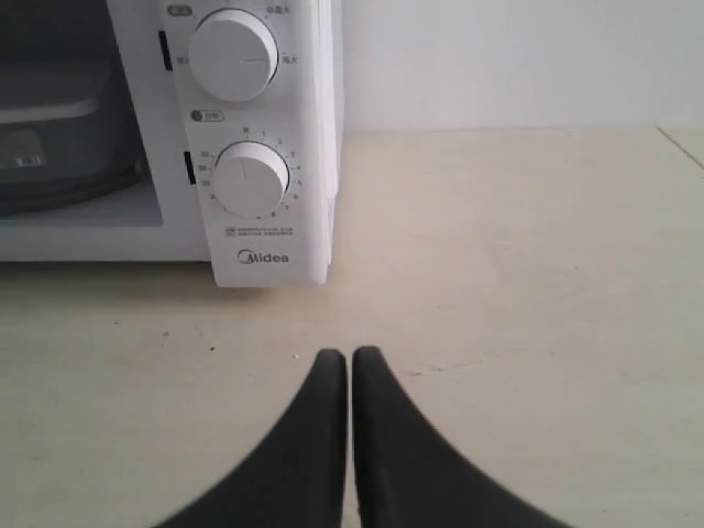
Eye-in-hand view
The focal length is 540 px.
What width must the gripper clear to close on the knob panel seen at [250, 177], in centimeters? 4.4 centimeters
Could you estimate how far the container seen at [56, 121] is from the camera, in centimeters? 41.7 centimeters
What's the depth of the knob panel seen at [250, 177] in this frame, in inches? 12.9 inches
